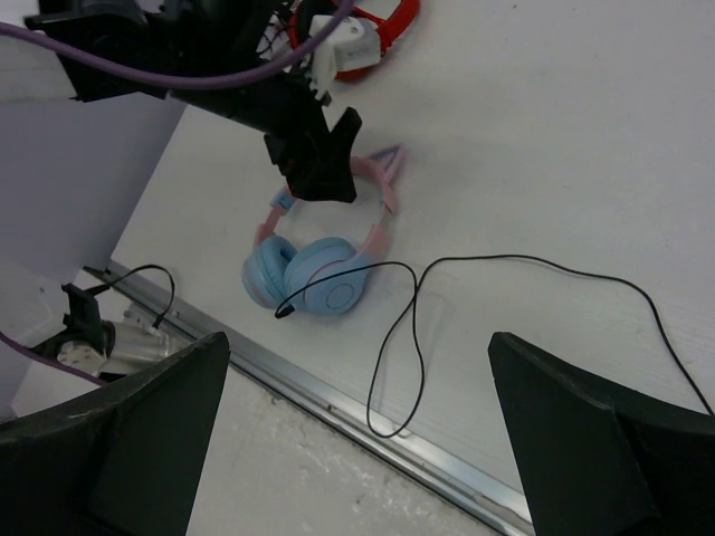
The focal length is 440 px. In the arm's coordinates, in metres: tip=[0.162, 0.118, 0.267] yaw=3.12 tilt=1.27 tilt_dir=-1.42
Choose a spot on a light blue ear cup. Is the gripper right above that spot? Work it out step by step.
Light blue ear cup: pixel (331, 298)
Going straight down, the gripper lands at: (520, 401)
Gap right in the picture ~ -0.161 m
Gap up in the picture ~ 0.107 m
Picture right, in the arm's axes = (cos(yaw), sin(yaw)) = (cos(3.12), sin(3.12)) = (-1.000, 0.022)
Picture up, in the arm's axes = (-sin(yaw), cos(yaw)) = (-0.022, -1.000)
Move = gap right * picture right + gap up * picture up = -0.161 * (-1.000, 0.022) + 0.107 * (-0.022, -1.000) = (0.159, -0.111) m
Goal = tip + move = (0.162, 0.118) + (0.159, -0.111) = (0.321, 0.007) m
Distance to move = sqrt(0.159**2 + (-0.111)**2) = 0.194 m
Lined up (within 0.02 m)? 0.194 >= 0.02, so no
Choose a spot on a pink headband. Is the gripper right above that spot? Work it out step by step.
Pink headband: pixel (381, 166)
Going straight down, the gripper lands at: (520, 401)
Gap right in the picture ~ -0.112 m
Gap up in the picture ~ 0.261 m
Picture right, in the arm's axes = (cos(yaw), sin(yaw)) = (cos(3.12), sin(3.12)) = (-1.000, 0.022)
Picture up, in the arm's axes = (-sin(yaw), cos(yaw)) = (-0.022, -1.000)
Move = gap right * picture right + gap up * picture up = -0.112 * (-1.000, 0.022) + 0.261 * (-0.022, -1.000) = (0.106, -0.263) m
Goal = tip + move = (0.162, 0.118) + (0.106, -0.263) = (0.268, -0.145) m
Distance to move = sqrt(0.106**2 + (-0.263)**2) = 0.284 m
Lined up (within 0.02 m)? 0.284 >= 0.02, so no
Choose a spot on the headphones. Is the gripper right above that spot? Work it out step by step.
Headphones: pixel (276, 270)
Going straight down, the gripper lands at: (520, 401)
Gap right in the picture ~ -0.216 m
Gap up in the picture ~ 0.140 m
Picture right, in the arm's axes = (cos(yaw), sin(yaw)) = (cos(3.12), sin(3.12)) = (-1.000, 0.022)
Picture up, in the arm's axes = (-sin(yaw), cos(yaw)) = (-0.022, -1.000)
Move = gap right * picture right + gap up * picture up = -0.216 * (-1.000, 0.022) + 0.140 * (-0.022, -1.000) = (0.213, -0.145) m
Goal = tip + move = (0.162, 0.118) + (0.213, -0.145) = (0.375, -0.027) m
Distance to move = sqrt(0.213**2 + (-0.145)**2) = 0.258 m
Lined up (within 0.02 m)? 0.258 >= 0.02, so no
